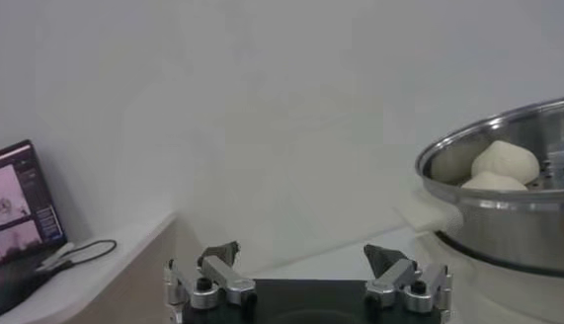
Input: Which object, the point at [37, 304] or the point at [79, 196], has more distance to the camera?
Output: point at [79, 196]
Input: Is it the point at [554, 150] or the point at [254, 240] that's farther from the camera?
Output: point at [254, 240]
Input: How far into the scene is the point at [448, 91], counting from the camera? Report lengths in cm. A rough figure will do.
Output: 64
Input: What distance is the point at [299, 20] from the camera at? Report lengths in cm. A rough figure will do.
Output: 64
